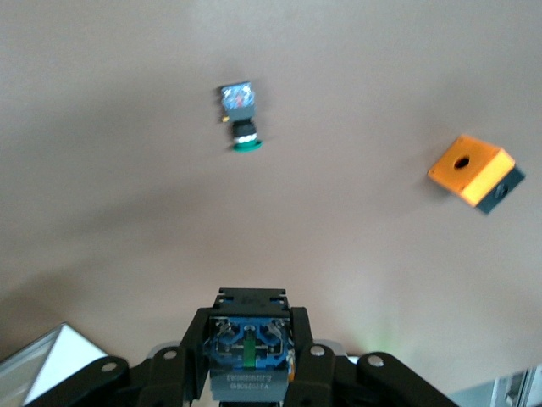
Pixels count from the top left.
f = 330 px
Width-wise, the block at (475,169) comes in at 3.8 in.
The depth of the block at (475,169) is 16.6 in.
